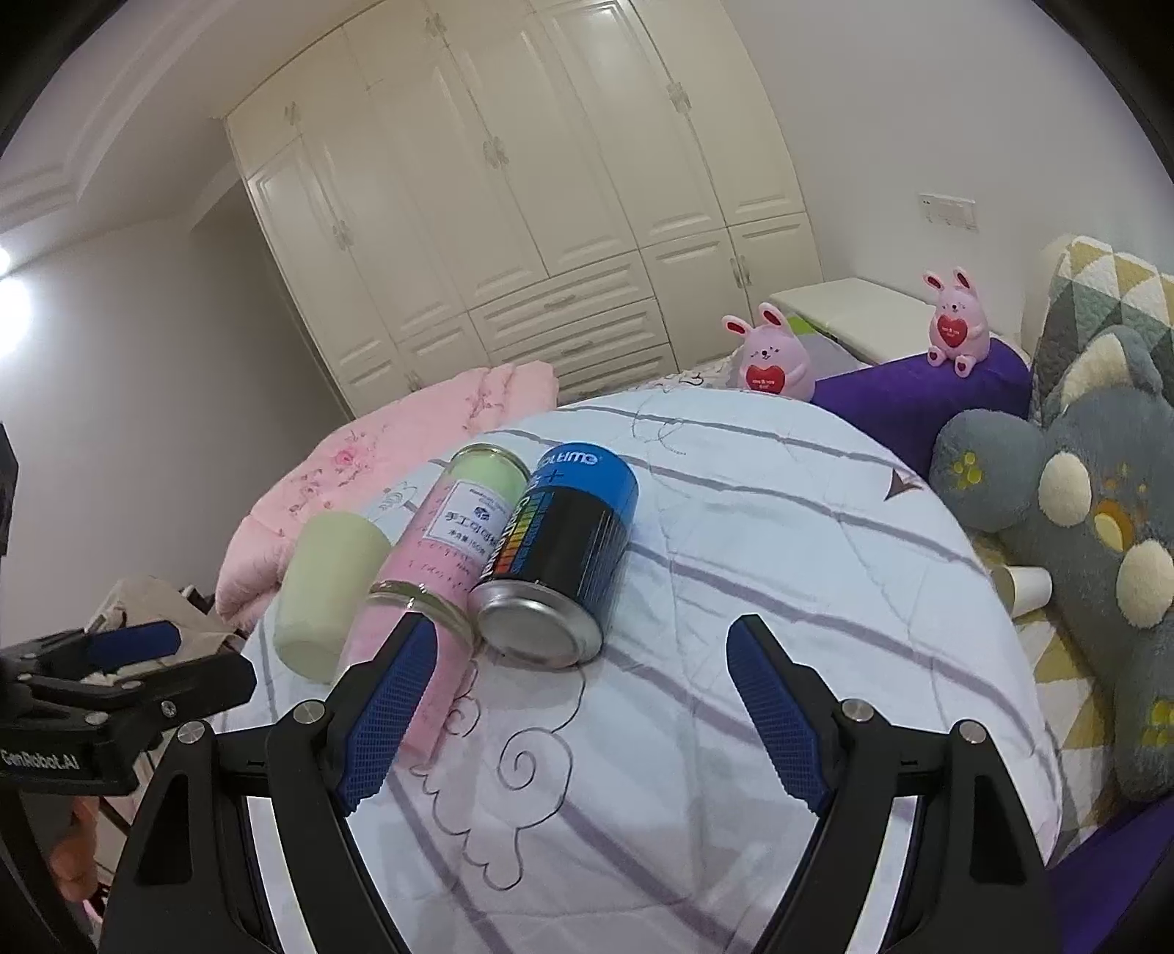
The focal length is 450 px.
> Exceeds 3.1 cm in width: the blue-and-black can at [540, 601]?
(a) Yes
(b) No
a
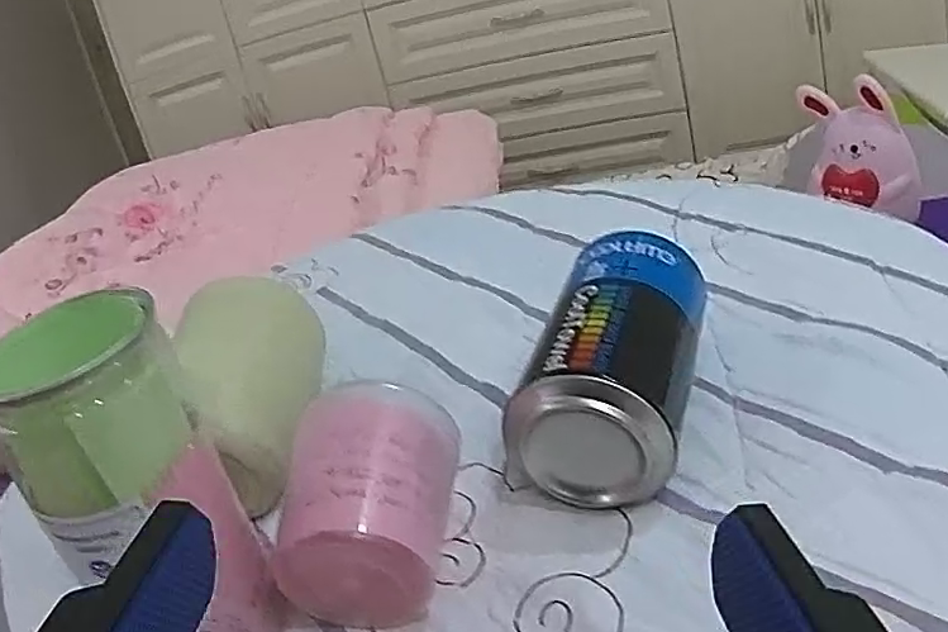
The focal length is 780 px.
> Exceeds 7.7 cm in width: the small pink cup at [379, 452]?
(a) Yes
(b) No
b
